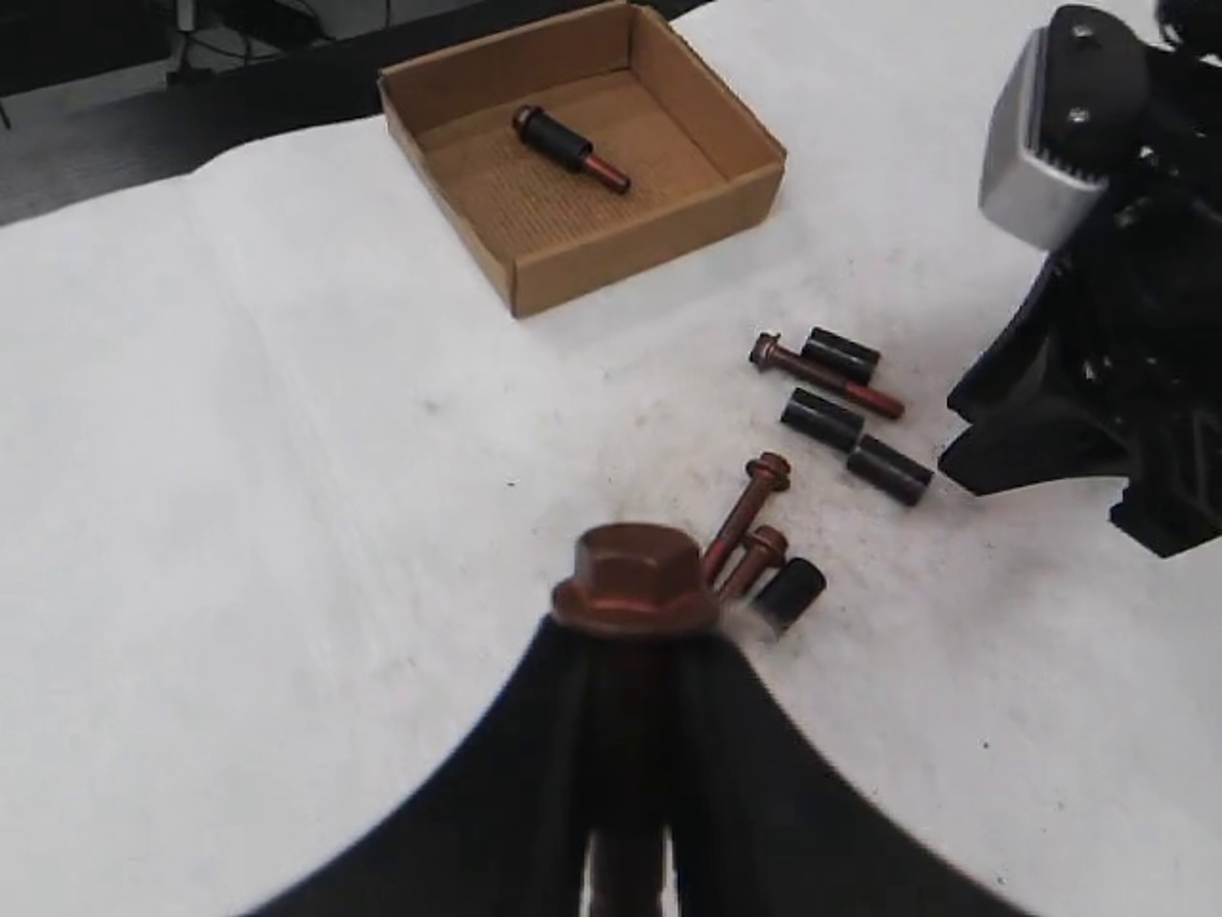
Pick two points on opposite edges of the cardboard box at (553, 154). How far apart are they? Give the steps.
Physical size ~ 16.8 cm
Edge pixels: (436, 201), (726, 85)
Size in the image = sqrt((726 - 436)**2 + (201 - 85)**2) = 312 px
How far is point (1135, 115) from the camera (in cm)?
23.8
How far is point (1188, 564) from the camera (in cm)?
40.7
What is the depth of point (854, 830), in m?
0.072
